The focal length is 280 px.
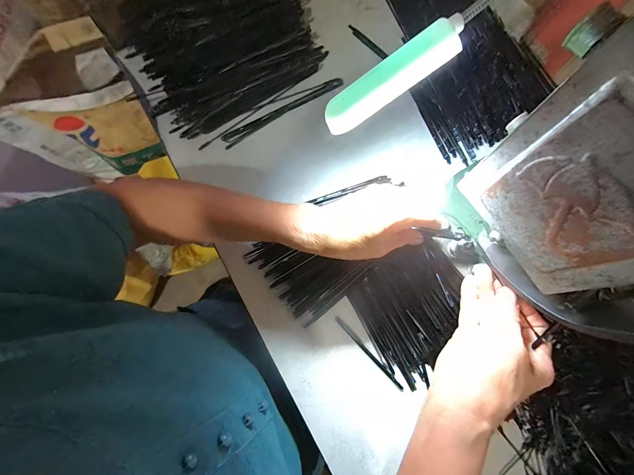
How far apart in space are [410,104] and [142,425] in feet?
1.390

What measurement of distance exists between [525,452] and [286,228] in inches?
12.62

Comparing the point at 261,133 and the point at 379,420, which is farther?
the point at 261,133

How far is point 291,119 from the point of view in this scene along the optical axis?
390 mm

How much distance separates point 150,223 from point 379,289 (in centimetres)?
24.0

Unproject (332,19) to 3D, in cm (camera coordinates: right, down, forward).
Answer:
(2.4, -34.0, 44.2)

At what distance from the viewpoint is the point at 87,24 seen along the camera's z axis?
67.1 centimetres

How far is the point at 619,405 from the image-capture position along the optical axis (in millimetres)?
276

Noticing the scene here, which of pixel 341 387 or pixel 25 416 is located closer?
pixel 25 416

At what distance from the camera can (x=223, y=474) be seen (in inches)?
7.84

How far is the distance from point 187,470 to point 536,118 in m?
0.283

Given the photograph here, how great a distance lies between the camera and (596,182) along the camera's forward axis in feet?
0.386

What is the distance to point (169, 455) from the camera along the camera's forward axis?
183mm

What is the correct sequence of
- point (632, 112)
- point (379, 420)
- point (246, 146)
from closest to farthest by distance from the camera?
point (632, 112)
point (379, 420)
point (246, 146)

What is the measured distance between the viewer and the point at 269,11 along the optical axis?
1.262ft

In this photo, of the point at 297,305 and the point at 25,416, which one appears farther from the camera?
the point at 297,305

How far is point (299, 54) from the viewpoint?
401mm

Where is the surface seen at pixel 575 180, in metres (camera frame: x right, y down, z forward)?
(0.113, -0.025, 0.124)

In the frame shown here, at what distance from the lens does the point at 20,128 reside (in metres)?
0.869

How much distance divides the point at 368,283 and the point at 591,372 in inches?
9.45

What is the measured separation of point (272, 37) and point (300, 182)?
0.200 meters

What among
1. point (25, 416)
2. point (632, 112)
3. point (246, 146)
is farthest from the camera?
point (246, 146)

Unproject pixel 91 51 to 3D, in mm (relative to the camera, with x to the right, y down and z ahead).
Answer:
(-557, -460, 702)
